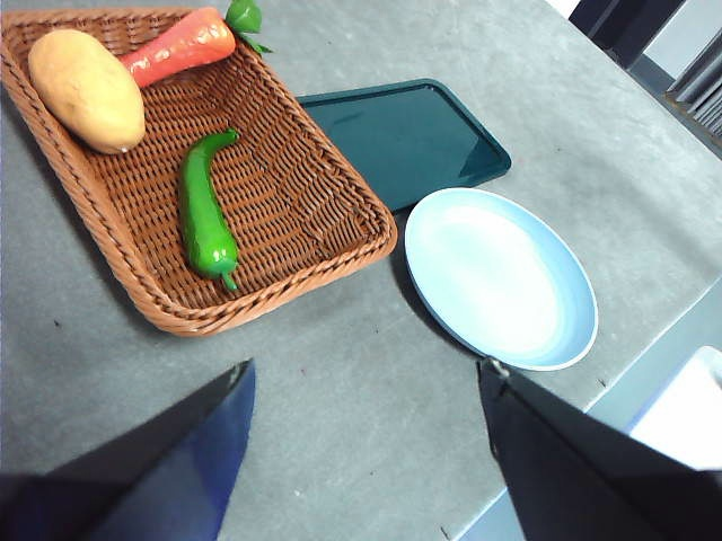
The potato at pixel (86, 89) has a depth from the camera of 345 millimeters.
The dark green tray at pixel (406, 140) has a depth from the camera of 561 millimeters.
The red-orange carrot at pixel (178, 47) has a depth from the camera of 418 millimeters.
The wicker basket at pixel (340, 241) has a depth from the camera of 410 millimeters.
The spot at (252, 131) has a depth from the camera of 449 millimeters.
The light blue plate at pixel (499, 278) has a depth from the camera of 495 millimeters.
